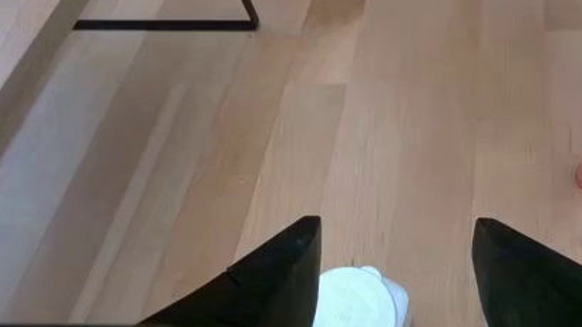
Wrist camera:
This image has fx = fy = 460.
**Tell me which of the surface at (258, 76) and the surface at (325, 276) is more distant from the lens.**
the surface at (258, 76)

**In terms of depth, which comes first from the camera: the surface at (471, 4) or the white bottle at (353, 326)?**
the white bottle at (353, 326)

**From this vantage point, how far off is the surface at (460, 219) in cm?**
27.2 cm

**Which has more distance from the camera: the surface at (158, 124) or the surface at (355, 309)?**
the surface at (158, 124)

